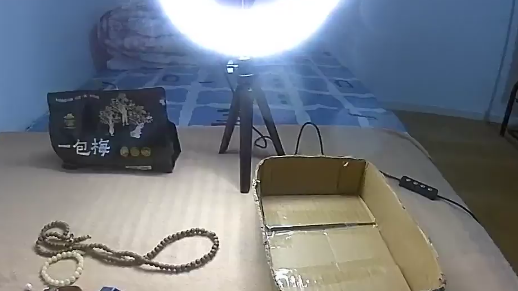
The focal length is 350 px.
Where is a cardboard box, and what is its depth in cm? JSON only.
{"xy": [351, 264], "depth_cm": 40.2}
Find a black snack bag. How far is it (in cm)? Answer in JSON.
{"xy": [107, 130], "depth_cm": 53.4}
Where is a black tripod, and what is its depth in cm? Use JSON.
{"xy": [248, 92], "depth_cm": 51.6}
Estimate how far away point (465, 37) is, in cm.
165.4
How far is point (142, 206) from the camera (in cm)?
48.5
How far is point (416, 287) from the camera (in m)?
0.357
